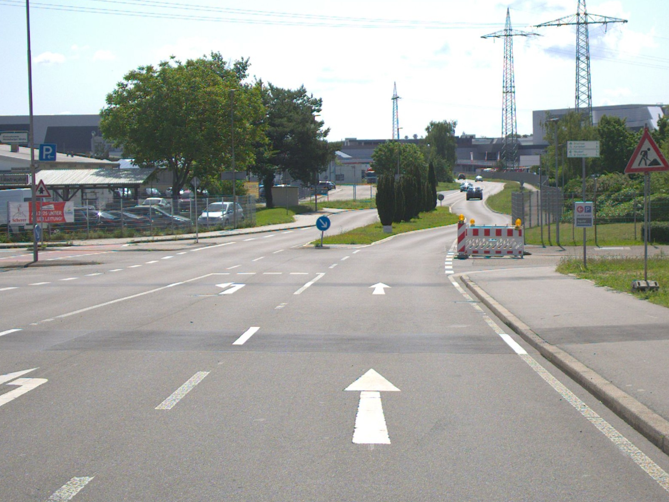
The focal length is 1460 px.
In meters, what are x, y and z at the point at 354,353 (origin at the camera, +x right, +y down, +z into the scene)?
(0.24, 1.18, 16.86)

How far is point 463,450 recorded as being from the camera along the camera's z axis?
9811mm

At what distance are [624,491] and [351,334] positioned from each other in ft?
37.0

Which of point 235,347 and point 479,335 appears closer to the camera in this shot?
point 235,347

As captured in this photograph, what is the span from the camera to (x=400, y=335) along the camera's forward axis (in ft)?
62.9

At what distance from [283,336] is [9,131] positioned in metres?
33.4

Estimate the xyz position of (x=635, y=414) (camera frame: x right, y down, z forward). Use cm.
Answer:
(231, 124, 1115)

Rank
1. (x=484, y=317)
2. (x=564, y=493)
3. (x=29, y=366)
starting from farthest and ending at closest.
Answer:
(x=484, y=317) → (x=29, y=366) → (x=564, y=493)

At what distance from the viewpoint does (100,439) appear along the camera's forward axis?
10.2 m

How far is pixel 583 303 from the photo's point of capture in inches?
953

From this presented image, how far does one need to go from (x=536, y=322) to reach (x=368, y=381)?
278 inches

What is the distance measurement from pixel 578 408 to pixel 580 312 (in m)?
10.1

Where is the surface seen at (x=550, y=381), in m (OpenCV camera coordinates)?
(2.09, 1.25, 14.05)

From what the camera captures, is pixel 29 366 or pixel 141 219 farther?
pixel 141 219

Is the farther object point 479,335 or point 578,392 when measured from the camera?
point 479,335

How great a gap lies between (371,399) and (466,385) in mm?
1683

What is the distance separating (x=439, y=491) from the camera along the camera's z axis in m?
8.34

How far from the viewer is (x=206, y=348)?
56.2 ft

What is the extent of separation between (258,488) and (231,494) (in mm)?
290

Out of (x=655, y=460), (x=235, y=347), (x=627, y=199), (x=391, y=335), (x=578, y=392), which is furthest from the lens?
(x=627, y=199)

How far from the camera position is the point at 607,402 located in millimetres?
12491

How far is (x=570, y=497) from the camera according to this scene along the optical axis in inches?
323

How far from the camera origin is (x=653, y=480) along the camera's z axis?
28.7 feet
